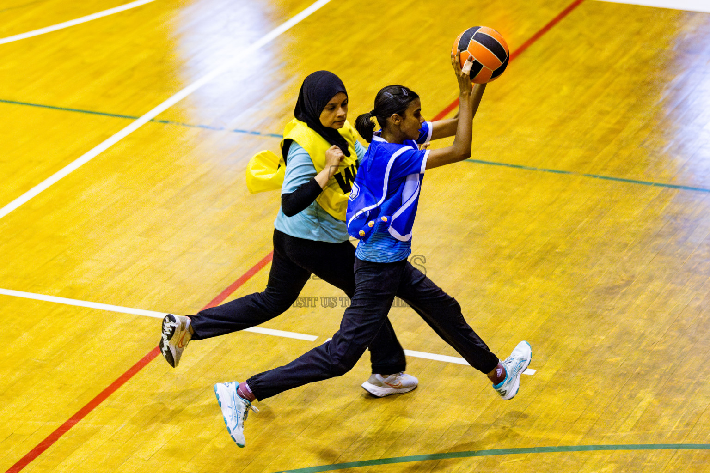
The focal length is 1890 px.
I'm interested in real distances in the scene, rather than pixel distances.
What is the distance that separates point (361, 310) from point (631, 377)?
2221mm

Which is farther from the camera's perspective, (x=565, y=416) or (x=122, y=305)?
(x=122, y=305)

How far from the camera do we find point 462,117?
31.2 ft

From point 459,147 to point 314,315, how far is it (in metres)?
3.84

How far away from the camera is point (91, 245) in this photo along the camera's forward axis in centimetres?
1484

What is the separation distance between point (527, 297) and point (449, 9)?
1087 centimetres

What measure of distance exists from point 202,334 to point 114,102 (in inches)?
343

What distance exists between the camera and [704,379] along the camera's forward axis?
11.4 m

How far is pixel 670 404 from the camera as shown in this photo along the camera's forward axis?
11.0m

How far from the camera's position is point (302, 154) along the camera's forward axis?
10148 millimetres

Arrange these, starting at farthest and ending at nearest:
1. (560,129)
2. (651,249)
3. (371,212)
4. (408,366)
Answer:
(560,129) > (651,249) > (408,366) > (371,212)

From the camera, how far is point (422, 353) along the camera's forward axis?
12.2 metres

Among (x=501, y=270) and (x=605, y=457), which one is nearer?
(x=605, y=457)

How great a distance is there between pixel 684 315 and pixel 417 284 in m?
2.98

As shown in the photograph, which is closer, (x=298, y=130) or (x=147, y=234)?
(x=298, y=130)

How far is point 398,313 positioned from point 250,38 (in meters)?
10.2

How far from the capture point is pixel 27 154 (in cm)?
1769

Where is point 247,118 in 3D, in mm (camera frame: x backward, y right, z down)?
(-18969, -1080, -1187)

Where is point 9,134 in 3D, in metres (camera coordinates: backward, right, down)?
(-18.44, -3.37, -1.00)

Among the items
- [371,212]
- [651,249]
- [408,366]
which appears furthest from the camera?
[651,249]

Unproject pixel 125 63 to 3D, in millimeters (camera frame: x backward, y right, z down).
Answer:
(-21391, -2595, -1956)

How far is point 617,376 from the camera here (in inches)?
453

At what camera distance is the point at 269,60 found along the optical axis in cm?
2147
